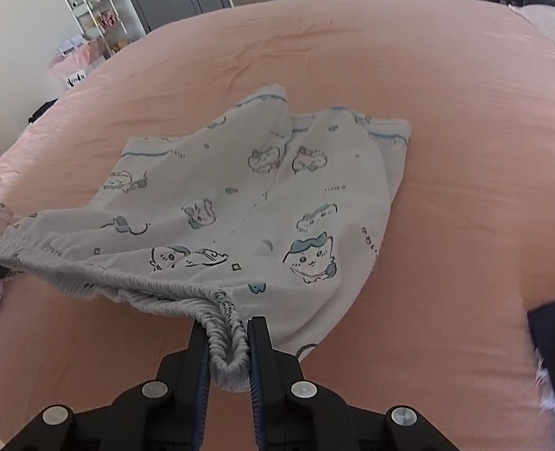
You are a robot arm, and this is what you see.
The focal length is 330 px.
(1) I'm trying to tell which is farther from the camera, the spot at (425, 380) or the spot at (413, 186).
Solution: The spot at (413, 186)
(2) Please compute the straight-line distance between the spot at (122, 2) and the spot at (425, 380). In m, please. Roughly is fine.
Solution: 2.94 m
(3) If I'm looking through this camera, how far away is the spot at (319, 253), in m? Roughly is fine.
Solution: 0.17 m
